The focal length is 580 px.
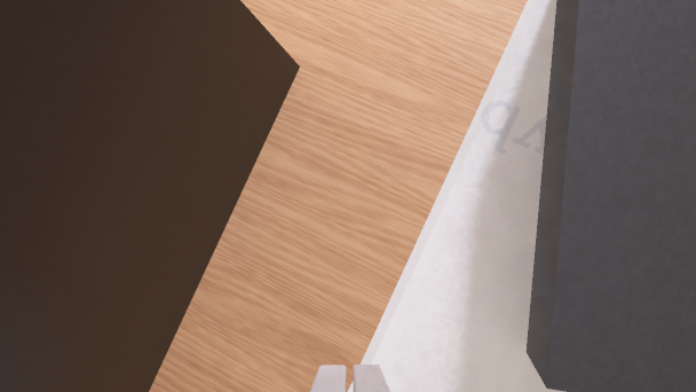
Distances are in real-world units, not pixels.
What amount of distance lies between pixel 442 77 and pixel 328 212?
24.2 cm

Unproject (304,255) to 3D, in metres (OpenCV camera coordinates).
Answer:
(-0.060, 0.083, 0.812)

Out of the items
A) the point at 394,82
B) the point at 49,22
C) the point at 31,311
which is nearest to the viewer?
the point at 49,22

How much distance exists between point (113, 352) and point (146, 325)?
0.057 metres

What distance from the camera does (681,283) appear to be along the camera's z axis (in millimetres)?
71

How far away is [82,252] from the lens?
0.565 metres

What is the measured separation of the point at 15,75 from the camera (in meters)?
0.411

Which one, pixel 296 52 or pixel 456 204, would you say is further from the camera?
pixel 296 52

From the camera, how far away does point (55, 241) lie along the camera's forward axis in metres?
0.522

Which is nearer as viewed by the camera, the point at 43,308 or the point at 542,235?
the point at 542,235

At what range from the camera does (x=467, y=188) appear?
0.353ft

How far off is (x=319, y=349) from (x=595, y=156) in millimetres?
753

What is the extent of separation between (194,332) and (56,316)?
0.282 meters

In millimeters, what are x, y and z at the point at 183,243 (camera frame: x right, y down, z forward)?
(-209, 60, 746)

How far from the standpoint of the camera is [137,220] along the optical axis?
2.054ft

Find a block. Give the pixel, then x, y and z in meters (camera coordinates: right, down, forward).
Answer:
[630,199], at (0.036, 0.000, 0.073)

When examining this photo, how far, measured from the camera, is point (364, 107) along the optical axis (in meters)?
0.817

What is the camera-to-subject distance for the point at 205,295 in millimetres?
836
